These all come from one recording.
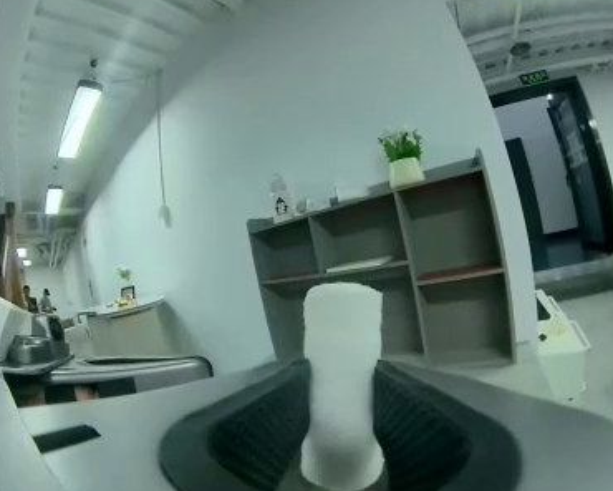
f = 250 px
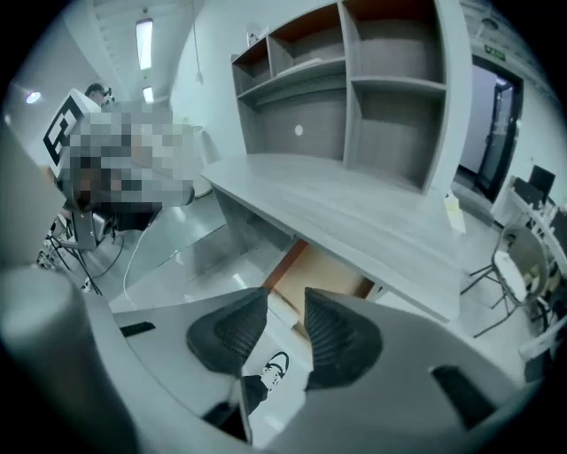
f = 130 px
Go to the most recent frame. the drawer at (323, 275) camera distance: 10.9 inches.
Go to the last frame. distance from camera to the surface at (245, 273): 37.8 inches.
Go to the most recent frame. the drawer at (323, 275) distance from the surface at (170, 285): 44.3 inches.
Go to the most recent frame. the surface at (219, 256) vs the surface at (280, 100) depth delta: 19.2 inches.
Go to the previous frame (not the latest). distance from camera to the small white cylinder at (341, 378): 3.9 inches.
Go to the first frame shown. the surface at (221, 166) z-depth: 50.7 inches.
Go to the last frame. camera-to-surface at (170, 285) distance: 30.8 inches.
